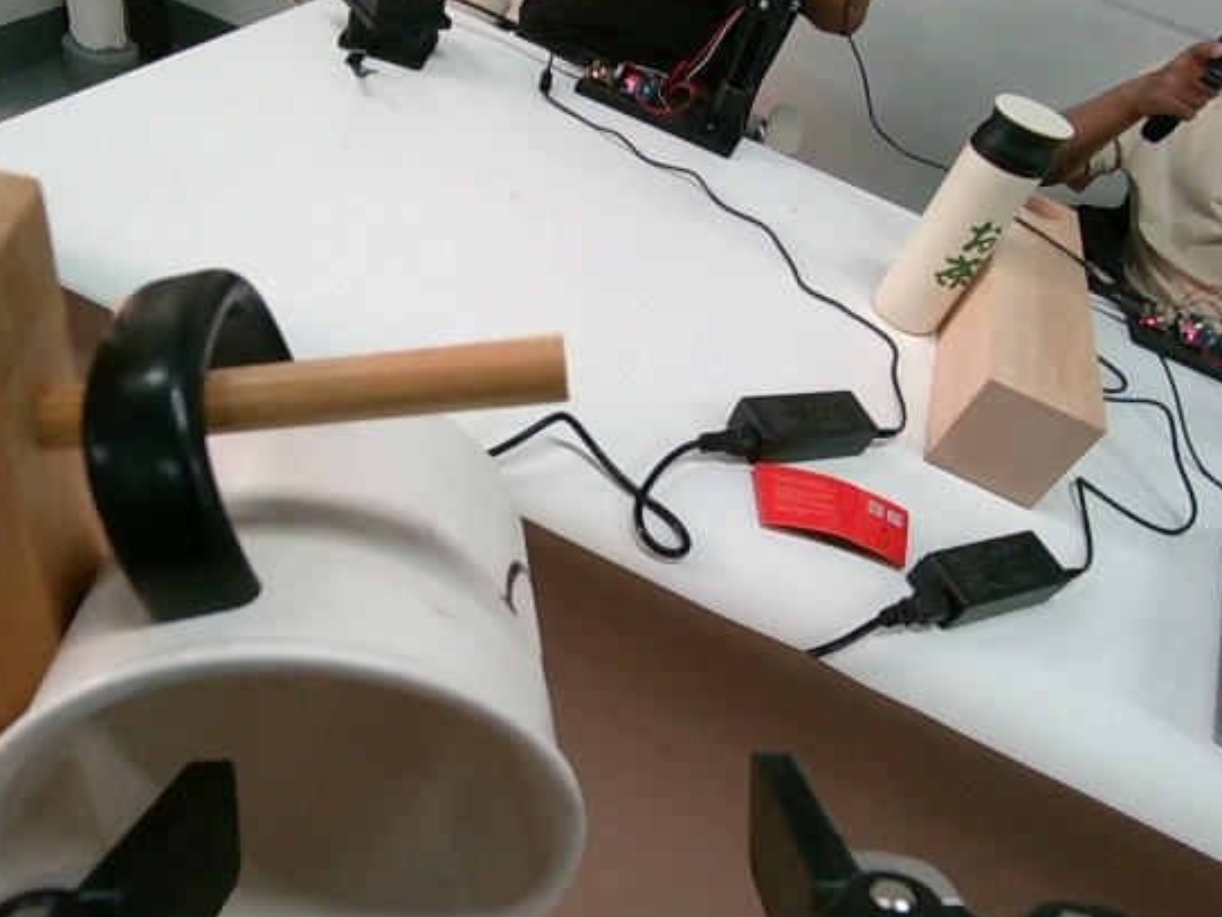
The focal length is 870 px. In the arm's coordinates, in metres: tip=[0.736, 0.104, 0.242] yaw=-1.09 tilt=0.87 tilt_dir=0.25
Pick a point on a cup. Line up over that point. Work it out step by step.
Cup: pixel (347, 598)
Spot straight below the gripper: (498, 777)
Error right in the image ≈ -0.033 m
Error up in the image ≈ 0.005 m
Image right, in the arm's axes = (cos(yaw), sin(yaw)) = (cos(-1.09), sin(-1.09)) = (0.462, -0.887)
Image up, in the arm's axes = (-sin(yaw), cos(yaw)) = (0.887, 0.462)
Move = error right · image right + error up · image up = -0.033 · (0.462, -0.887) + 0.005 · (0.887, 0.462) = (-0.011, 0.032) m
Goal = tip + move = (0.736, 0.104) + (-0.011, 0.032) = (0.725, 0.136) m
Distance to move = √((-0.011)² + 0.032²) = 0.034 m
Lined up already (within 0.02 m)? 0.034 ≥ 0.02, so no
